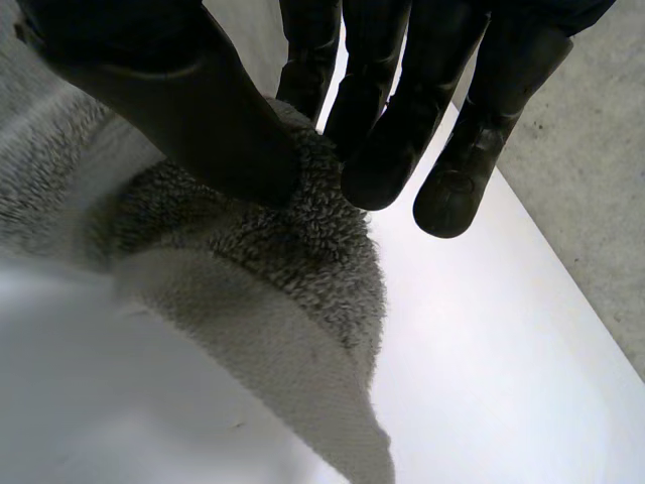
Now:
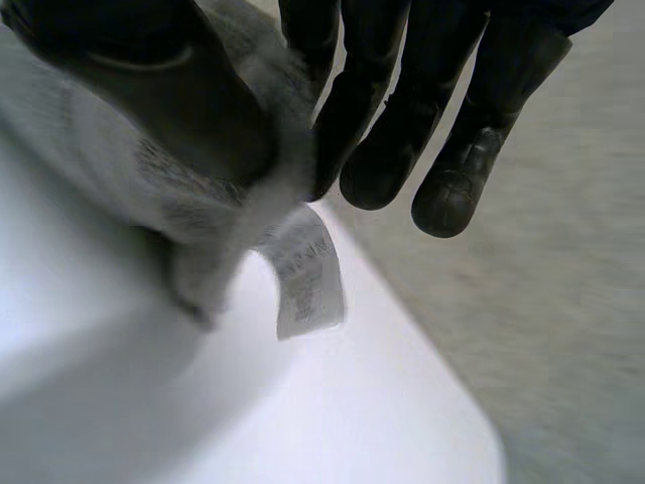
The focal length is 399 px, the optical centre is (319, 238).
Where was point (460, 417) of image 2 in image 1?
[629, 401]
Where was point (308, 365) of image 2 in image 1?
[476, 328]
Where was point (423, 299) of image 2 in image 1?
[593, 261]
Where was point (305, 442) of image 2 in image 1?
[478, 412]
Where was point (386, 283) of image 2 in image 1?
[547, 238]
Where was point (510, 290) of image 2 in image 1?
out of view
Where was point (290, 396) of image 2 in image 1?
[461, 361]
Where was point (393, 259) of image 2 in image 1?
[560, 212]
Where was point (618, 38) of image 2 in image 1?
out of view
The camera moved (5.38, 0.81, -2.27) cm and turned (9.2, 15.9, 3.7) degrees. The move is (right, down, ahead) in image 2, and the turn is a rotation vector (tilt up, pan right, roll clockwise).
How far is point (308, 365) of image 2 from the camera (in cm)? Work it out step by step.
In image 1: (476, 328)
Lens distortion: small
Corrected for the turn = (476, 328) rotated by (-9.2, -15.9, -3.7) degrees = (369, 383)
Parallax in x = 369 − 308 = 61 px
Pixels from centre = 369 − 319 = 50 px
Depth = (focal length × move right − pixels from centre × move ahead) / parallax = (399 × 5.38 − 50 × (-2.27)) / 61 = (2146.62 − (-113.5)) / 61 = 2260.12 / 61 = 37.1 cm
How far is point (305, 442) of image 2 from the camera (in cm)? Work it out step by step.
In image 1: (478, 412)
Lens distortion: small
Corrected for the turn = (478, 412) rotated by (-9.2, -15.9, -3.7) degrees = (380, 471)
Parallax in x = 380 − 305 = 75 px
Pixels from centre = 380 − 319 = 61 px
Depth = (focal length × move right − pixels from centre × move ahead) / parallax = (399 × 5.38 − 61 × (-2.27)) / 75 = (2146.62 − (-138.47)) / 75 = 2285.09 / 75 = 30.5 cm
